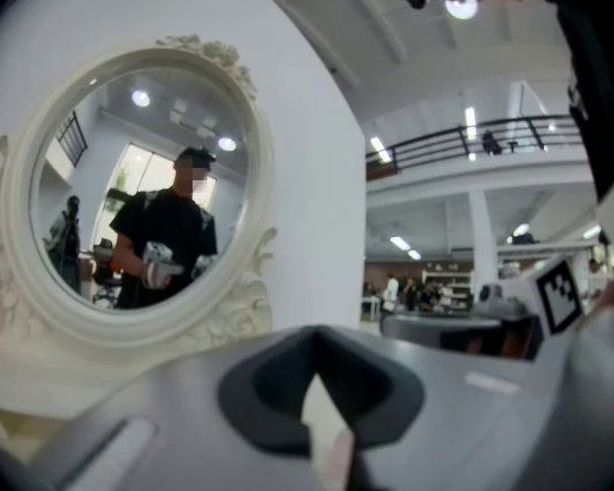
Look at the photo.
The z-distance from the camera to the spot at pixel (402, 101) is 119.1 inches.
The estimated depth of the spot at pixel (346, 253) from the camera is 28.1 inches.
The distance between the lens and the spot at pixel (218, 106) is 13.2 inches.
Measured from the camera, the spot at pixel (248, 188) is 14.8 inches away.
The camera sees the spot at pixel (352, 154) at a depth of 33.0 inches.
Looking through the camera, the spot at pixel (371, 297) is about 209.6 inches away.
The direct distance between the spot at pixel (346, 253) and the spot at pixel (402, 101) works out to 185.5 inches.
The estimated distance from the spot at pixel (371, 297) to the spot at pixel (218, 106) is 232.1 inches.
